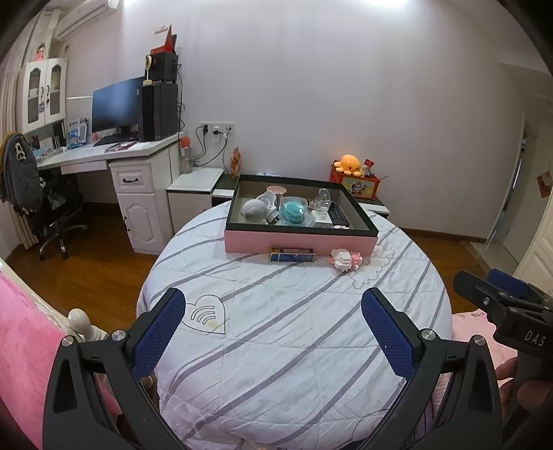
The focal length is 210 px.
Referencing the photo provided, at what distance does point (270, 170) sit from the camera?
5.109 feet

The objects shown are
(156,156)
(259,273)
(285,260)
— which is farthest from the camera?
(156,156)

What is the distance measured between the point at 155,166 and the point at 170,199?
0.903 feet

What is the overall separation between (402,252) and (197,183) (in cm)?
121.4

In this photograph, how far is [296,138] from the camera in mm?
1424

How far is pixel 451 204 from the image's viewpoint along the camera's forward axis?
1.659 m

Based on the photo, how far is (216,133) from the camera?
1.357 m

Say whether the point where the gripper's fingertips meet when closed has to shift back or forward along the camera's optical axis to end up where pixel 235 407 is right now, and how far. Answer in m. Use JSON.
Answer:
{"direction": "forward", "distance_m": 0.029}

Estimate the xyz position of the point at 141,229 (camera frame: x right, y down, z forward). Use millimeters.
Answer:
(-839, 11, 1199)

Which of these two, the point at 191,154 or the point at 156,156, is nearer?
the point at 156,156

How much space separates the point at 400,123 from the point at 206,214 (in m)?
1.636

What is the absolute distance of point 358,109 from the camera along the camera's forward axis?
50.47 inches

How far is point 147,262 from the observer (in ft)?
4.134

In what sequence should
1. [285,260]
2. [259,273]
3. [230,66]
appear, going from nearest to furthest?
1. [259,273]
2. [285,260]
3. [230,66]

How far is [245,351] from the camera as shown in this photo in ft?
0.721

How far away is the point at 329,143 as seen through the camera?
143.6 cm

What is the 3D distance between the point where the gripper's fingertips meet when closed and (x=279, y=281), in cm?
19.9

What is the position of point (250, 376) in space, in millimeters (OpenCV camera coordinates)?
(-23, 164, 192)

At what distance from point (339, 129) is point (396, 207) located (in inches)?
35.12

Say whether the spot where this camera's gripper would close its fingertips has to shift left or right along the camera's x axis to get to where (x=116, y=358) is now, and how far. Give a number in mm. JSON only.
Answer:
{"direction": "left", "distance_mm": 53}

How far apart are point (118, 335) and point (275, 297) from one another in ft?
0.823

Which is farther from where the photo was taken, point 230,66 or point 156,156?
point 230,66

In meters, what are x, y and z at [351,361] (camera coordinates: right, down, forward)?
(0.099, 0.165, 0.212)

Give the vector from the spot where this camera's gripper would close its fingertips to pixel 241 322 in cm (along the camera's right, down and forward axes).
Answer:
(-3.9, 8.7, 12.3)

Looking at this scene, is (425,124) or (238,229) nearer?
(238,229)

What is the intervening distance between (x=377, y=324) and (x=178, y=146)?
1516mm

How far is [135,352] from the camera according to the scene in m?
0.057
